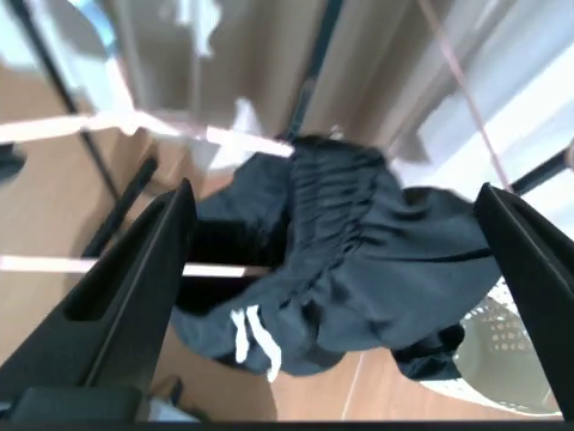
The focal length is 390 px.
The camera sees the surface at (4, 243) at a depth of 117.4 centimetres.
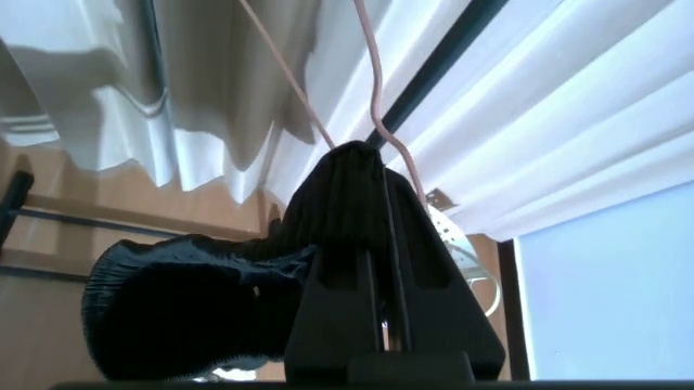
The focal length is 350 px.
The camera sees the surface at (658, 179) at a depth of 95.1 centimetres.
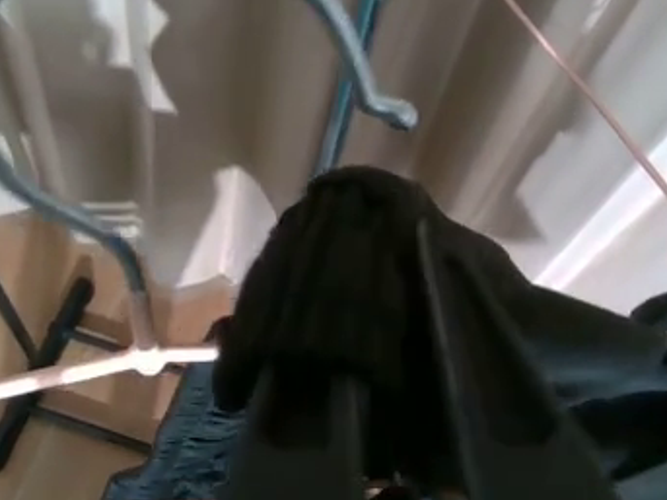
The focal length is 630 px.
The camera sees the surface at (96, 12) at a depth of 84.4 centimetres.
